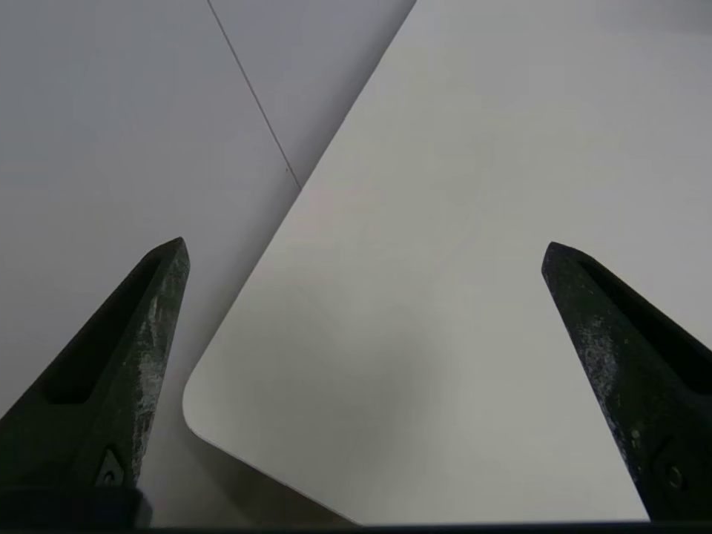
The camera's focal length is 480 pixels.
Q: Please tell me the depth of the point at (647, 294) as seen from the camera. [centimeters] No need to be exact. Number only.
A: 26
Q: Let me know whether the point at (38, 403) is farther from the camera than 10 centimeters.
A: no
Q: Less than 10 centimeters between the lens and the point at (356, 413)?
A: no
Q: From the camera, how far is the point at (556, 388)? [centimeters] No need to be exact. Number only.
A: 25
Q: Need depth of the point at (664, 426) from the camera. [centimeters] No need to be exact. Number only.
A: 8
